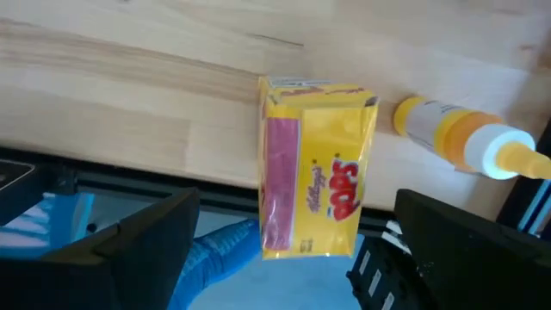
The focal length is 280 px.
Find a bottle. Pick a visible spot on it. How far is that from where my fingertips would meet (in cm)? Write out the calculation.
Where the fingertips would meet: at (301, 201), depth ≈ 10.9 cm
Bottle: at (466, 134), depth ≈ 15.2 cm
Forward = object depth - fingertip depth = 15.2 - 10.9 = 4.3 cm
Right of the fingertips ≈ 9.5 cm
Down from the fingertips ≈ -2.9 cm
Distance = √(forward² + right² + down²) = √(4.3² + 9.5² + (-2.9)²) = 10.8 cm
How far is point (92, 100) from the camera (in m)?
0.210
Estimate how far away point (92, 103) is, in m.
0.211
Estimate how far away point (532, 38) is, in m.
0.211
